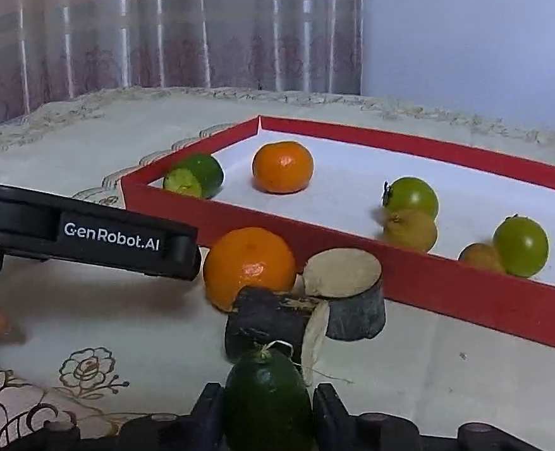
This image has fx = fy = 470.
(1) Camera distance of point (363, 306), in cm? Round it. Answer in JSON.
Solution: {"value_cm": 20}
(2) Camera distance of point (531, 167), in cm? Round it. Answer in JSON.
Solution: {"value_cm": 34}
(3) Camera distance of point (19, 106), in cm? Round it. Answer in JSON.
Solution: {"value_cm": 84}
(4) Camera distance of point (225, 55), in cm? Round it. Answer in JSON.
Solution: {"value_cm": 112}
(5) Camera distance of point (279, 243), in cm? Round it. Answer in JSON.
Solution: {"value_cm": 23}
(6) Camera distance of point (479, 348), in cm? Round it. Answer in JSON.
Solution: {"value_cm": 20}
